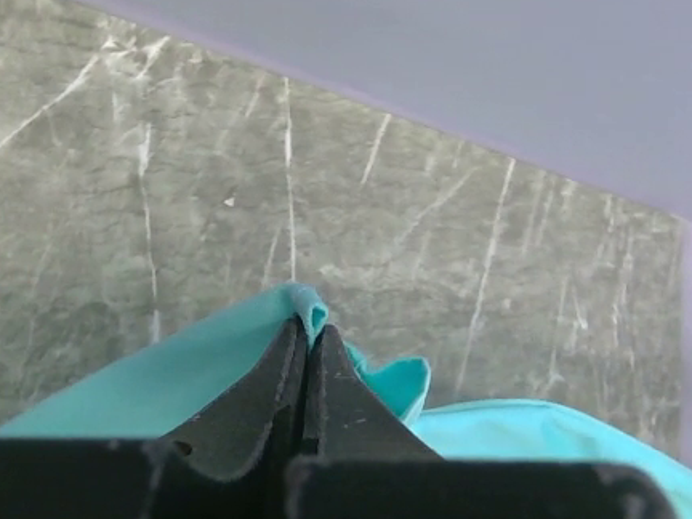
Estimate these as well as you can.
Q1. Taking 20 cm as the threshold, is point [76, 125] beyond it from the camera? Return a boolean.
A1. True

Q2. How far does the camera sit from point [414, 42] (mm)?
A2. About 380 mm

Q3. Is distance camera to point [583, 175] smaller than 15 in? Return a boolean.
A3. False

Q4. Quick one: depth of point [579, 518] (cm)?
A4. About 3.1 cm

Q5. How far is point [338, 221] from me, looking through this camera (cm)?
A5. About 44.8 cm

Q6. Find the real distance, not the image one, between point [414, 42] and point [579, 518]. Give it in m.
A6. About 0.378 m

